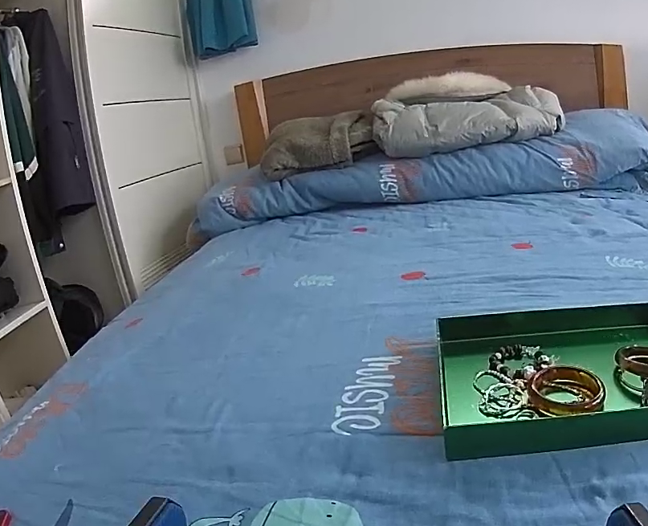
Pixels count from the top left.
Quick one: depth of the spot at (252, 108)? Report lengths in feet. Spell it out. seven feet
Quick one: depth of the spot at (647, 18)? Report lengths in feet. Spell it out. five feet
Quick one: depth of the spot at (127, 207)? Report lengths in feet. Spell it out. five feet
